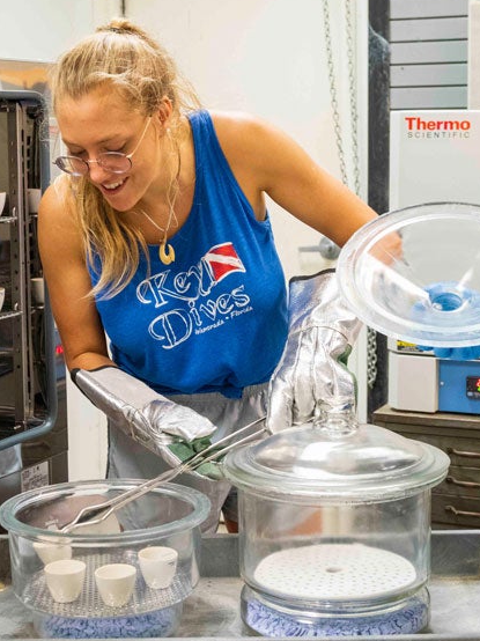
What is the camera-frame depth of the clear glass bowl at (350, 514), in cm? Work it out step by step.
Opposite edges: (224, 465), (449, 465)
Actual size parallel to the image plane: about 30.2 cm
Size in pixels = 449 - 224 = 225 px
Focal length: about 1040 px
Depth = focal length * actual size / size in pixels = 1040 * 30.2 / 225 = 139.6 cm
